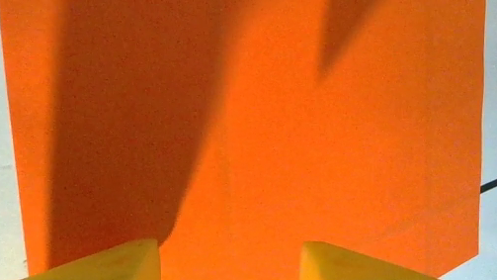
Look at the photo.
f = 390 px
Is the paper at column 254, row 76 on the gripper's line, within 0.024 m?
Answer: no
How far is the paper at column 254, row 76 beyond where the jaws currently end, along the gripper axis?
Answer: 0.035 m
